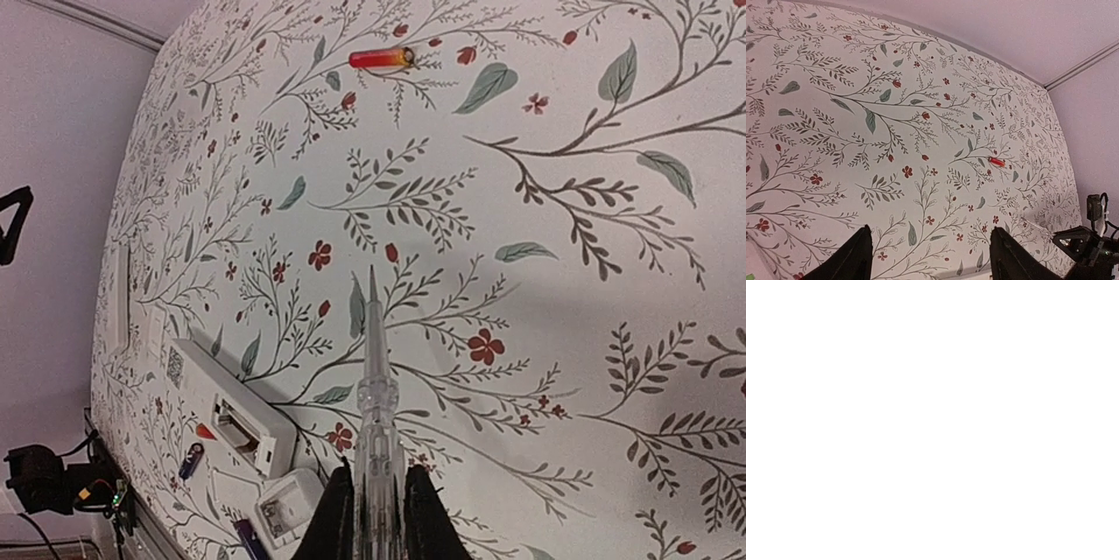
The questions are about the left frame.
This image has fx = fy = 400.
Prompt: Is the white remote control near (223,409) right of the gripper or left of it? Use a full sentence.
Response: Relative to my fingers, the white remote control near (223,409) is on my left.

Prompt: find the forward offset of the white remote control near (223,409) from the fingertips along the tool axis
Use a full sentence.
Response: Only counting the approach direction, the white remote control near (223,409) is forward of the fingertip plane by 110 millimeters.

